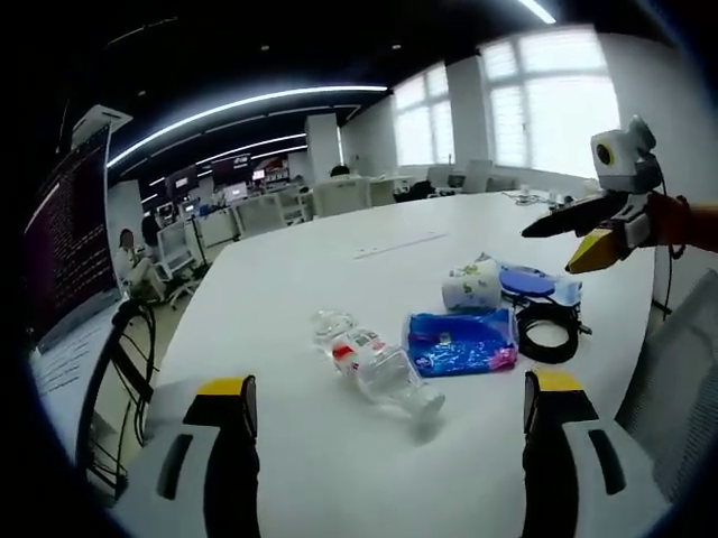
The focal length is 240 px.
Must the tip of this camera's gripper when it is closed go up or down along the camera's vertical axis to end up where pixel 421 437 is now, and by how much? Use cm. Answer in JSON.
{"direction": "down", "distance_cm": 9.3}

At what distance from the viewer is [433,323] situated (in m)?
0.269

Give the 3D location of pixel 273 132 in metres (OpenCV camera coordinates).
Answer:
(-2.902, -3.780, 4.919)

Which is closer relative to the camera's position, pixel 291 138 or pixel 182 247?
pixel 182 247

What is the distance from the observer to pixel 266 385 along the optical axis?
240 mm

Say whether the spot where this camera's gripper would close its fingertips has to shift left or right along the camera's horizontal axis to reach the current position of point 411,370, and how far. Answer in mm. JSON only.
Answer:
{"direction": "right", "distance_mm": 28}

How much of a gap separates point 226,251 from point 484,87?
324.1 cm

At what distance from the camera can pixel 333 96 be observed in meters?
3.956

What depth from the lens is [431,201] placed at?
1.226m

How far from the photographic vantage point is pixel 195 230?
265.3 cm

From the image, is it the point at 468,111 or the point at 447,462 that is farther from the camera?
the point at 468,111

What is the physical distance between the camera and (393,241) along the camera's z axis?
65.4 centimetres

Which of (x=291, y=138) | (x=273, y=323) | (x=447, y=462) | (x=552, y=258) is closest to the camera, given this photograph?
(x=447, y=462)

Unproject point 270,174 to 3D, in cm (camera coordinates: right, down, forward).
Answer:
(-302.0, -274.3, 543.9)

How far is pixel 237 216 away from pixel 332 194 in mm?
864

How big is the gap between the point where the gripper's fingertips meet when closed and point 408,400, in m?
0.080

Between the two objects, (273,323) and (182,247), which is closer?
(273,323)

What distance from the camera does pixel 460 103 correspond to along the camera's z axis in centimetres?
252.6

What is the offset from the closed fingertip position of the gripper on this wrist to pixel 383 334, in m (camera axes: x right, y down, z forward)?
(0.002, 0.028, 0.189)

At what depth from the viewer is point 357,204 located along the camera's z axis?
6.889 ft

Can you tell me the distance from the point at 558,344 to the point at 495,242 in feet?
1.300

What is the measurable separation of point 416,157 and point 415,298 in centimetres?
419.8

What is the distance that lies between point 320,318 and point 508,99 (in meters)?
3.081

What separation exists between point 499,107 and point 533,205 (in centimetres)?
205.7

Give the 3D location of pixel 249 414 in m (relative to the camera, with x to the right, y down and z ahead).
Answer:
(-0.057, 0.058, 0.076)

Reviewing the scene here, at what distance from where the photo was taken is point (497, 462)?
0.136 metres

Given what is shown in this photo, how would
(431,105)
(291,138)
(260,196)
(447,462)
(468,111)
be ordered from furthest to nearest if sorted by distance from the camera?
1. (291,138)
2. (431,105)
3. (468,111)
4. (260,196)
5. (447,462)
